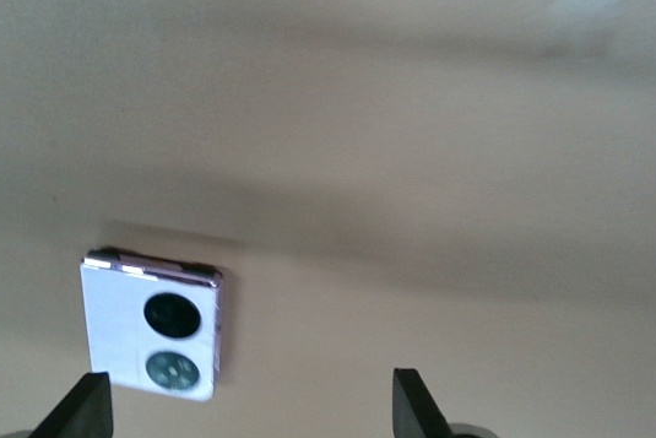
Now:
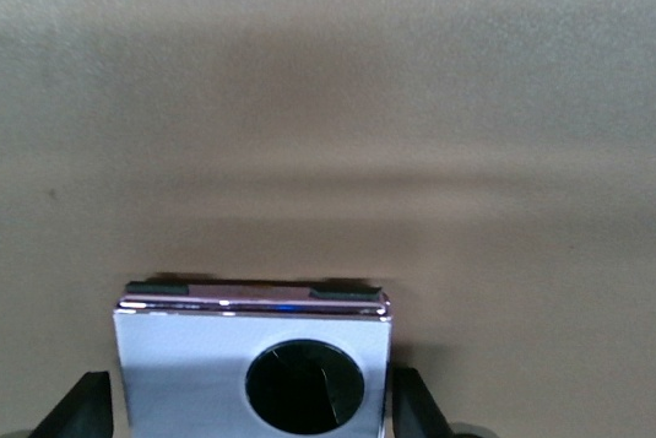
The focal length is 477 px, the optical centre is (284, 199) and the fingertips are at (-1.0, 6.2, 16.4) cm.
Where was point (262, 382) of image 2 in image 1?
[152, 310]
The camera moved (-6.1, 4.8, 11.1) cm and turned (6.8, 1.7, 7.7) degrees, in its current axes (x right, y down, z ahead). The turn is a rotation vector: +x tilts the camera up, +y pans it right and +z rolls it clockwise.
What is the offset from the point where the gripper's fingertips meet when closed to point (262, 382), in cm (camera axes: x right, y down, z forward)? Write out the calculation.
In image 1: (152, 310)
Lens distortion: small
Without the rotation = (152, 310) rotated by (-6.8, -1.7, -7.7) degrees = (152, 392)
Disparity in x = 152 − 262 = -110 px
Pixels from centre = 152 − 284 = -132 px
Depth = (focal length × move right − pixels from centre × move ahead) / disparity = (477 × (-6.1) − (-132) × 11.1) / (-110) = (-2909.7 − (-1465.2)) / (-110) = -1444.5 / (-110) = 13.1 cm
Right of the camera = (x − centre x) × depth / focal length = (262 − 284) × 13.1 / 477 = -0.6 cm
Down from the camera = (y − centre y) × depth / focal length = (382 − 199) × 13.1 / 477 = 5.0 cm
From the fingertips = (right, down, depth) − fingertips = (-0.6, 5.0, 13.1) − (-1.0, 6.2, 16.4) = (0.4, -1.2, -3.3) cm
Is that point where the fingertips would close? maybe
